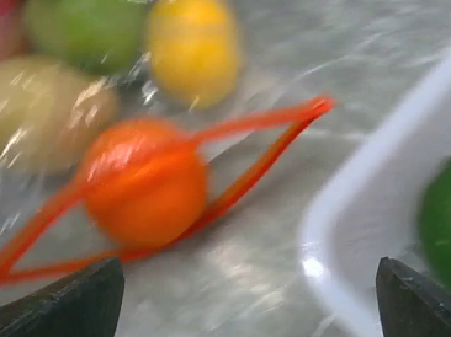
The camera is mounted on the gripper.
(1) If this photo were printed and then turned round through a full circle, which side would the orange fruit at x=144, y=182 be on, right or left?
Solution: left
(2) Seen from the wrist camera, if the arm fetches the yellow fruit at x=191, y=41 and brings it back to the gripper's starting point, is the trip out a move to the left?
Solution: yes
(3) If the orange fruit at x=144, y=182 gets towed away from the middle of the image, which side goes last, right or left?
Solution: right
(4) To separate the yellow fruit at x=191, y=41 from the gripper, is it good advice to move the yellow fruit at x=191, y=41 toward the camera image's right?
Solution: no
